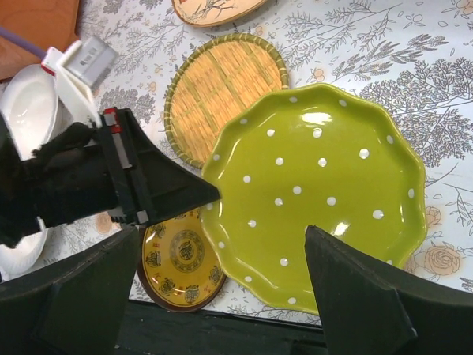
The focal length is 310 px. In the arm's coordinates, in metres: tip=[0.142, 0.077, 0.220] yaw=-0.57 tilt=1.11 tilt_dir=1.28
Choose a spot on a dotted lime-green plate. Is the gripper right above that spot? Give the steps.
Dotted lime-green plate: pixel (317, 156)
Going straight down, the gripper lands at: (320, 239)
Offset right in the picture: about 0.019 m
Offset up in the picture: about 0.069 m
Picture right, in the arm's axes = (cos(yaw), sin(yaw)) = (cos(-0.57), sin(-0.57)) = (0.842, -0.540)
Picture up, in the arm's axes = (-sin(yaw), cos(yaw)) = (0.540, 0.842)
Move = offset right * picture right + offset up * picture up = 0.019 * (0.842, -0.540) + 0.069 * (0.540, 0.842) = (0.053, 0.048) m
Goal = tip + move = (0.142, 0.077) + (0.053, 0.048) = (0.195, 0.125) m
Distance to move = sqrt(0.053^2 + 0.048^2) = 0.072 m
Lined up (within 0.02 m)? 0.072 >= 0.02, so no
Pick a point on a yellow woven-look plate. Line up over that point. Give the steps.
Yellow woven-look plate: pixel (235, 69)
Going straight down, the gripper lands at: (320, 239)
Offset right in the picture: about -0.092 m
Offset up in the picture: about 0.216 m
Picture right, in the arm's axes = (cos(yaw), sin(yaw)) = (cos(-0.57), sin(-0.57)) = (0.842, -0.540)
Picture up, in the arm's axes = (-sin(yaw), cos(yaw)) = (0.540, 0.842)
Move = offset right * picture right + offset up * picture up = -0.092 * (0.842, -0.540) + 0.216 * (0.540, 0.842) = (0.039, 0.232) m
Goal = tip + move = (0.142, 0.077) + (0.039, 0.232) = (0.181, 0.309) m
Distance to move = sqrt(0.039^2 + 0.232^2) = 0.235 m
Already lined up (within 0.02 m)? 0.235 >= 0.02, so no
